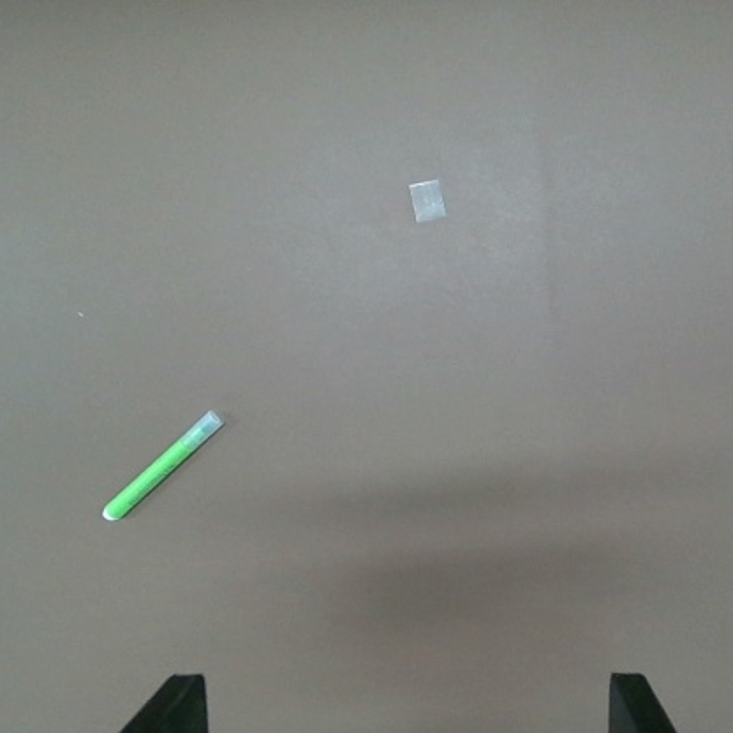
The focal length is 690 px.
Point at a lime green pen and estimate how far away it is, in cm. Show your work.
Location: (187, 444)
Edges: (106, 518), (218, 416)
Apparent size = √((218 - 106)² + (518 - 416)²) = 151 px
Physical size ≈ 13.5 cm
Distance = focal length × physical size / apparent size = 690 × 13.5 / 151 = 61.7 cm
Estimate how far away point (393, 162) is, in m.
0.541
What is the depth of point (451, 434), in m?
0.572
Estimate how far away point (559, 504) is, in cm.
57.9
